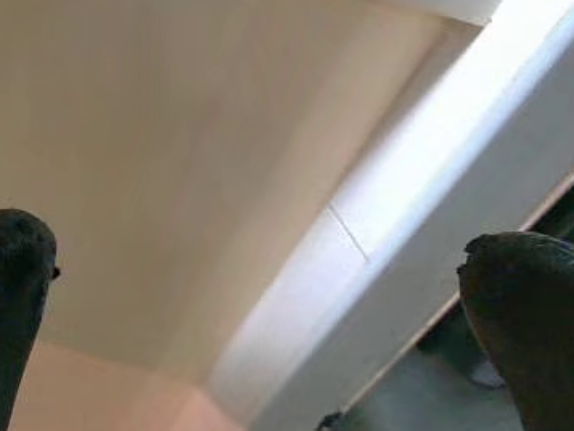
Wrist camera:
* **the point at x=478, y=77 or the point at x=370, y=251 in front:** the point at x=478, y=77
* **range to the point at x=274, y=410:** 67.8 cm
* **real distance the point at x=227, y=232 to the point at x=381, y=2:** 21.2 cm
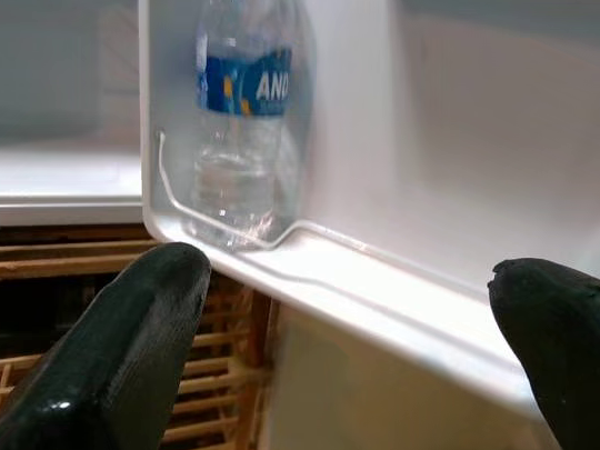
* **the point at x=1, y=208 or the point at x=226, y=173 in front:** the point at x=226, y=173
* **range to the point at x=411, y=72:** 24.1 cm
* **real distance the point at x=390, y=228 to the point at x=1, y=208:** 34.9 cm
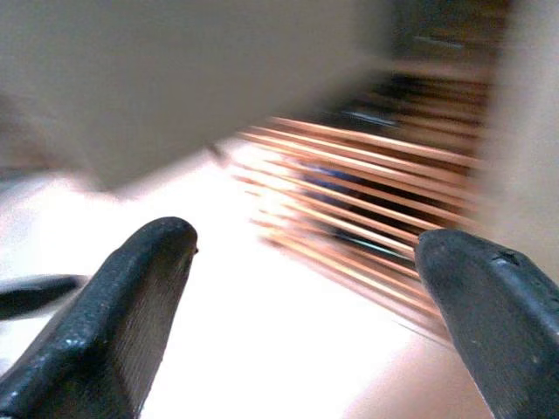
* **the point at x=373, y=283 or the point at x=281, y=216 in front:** the point at x=373, y=283
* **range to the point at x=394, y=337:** 75.8 cm
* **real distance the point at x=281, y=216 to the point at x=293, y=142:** 28.9 cm
